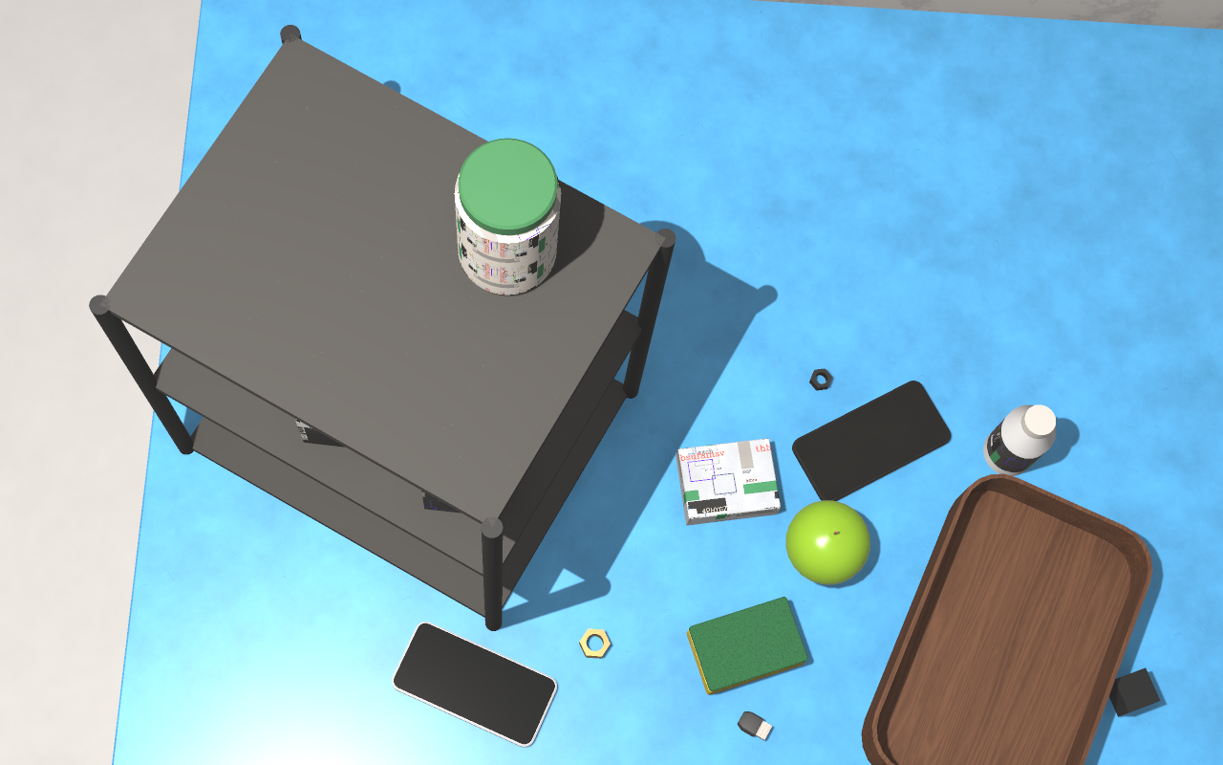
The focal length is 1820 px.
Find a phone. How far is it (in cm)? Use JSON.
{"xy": [474, 684], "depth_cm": 172.4}
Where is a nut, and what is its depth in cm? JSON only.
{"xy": [825, 375], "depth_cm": 184.0}
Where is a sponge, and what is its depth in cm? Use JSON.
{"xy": [746, 645], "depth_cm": 172.9}
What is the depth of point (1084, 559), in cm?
180.1
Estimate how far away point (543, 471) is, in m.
1.583
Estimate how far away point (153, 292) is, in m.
1.402
